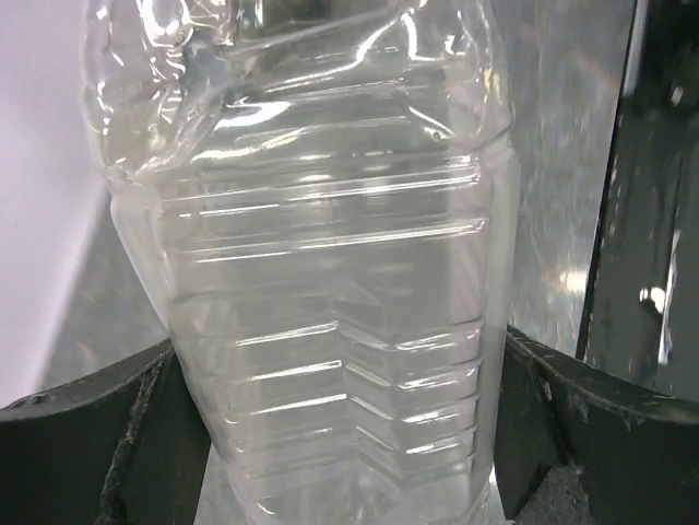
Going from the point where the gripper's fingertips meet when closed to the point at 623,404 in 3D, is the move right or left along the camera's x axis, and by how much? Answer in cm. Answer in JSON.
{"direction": "right", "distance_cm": 4.6}

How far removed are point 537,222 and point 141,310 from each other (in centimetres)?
53.5

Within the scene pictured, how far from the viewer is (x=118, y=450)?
0.254ft

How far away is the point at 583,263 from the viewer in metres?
0.43

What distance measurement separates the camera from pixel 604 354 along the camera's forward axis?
40.8 cm

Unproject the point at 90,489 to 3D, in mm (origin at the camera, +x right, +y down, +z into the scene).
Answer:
(-44, 37, 70)

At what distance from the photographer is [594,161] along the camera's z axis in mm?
452

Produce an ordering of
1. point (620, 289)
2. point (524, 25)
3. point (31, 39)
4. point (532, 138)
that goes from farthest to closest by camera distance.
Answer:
point (31, 39)
point (524, 25)
point (532, 138)
point (620, 289)

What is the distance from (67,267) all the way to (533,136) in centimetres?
70.0

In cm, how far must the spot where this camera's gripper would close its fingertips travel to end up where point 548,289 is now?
35.2

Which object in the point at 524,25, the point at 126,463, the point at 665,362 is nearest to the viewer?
the point at 126,463

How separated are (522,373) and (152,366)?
8.6cm

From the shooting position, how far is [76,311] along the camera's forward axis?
0.65m

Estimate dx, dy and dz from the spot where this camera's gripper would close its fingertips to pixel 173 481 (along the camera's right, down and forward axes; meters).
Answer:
(-0.041, 0.033, -0.049)

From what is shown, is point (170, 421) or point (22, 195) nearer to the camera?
point (170, 421)

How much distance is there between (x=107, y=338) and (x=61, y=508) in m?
0.64

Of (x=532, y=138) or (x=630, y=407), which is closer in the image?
(x=630, y=407)

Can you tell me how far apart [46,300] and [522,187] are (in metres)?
0.70

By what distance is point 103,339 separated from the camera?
2.028 feet

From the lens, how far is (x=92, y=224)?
0.68 m

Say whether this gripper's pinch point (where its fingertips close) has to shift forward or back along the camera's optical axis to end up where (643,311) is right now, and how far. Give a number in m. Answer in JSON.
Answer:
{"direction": "forward", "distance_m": 0.256}

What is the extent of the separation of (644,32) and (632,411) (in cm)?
55.0

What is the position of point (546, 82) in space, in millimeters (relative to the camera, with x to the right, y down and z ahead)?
(220, -209, 489)

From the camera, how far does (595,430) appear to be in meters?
0.07

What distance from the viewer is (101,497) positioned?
0.239ft

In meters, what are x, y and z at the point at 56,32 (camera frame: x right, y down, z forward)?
(-0.433, -0.335, 0.612)
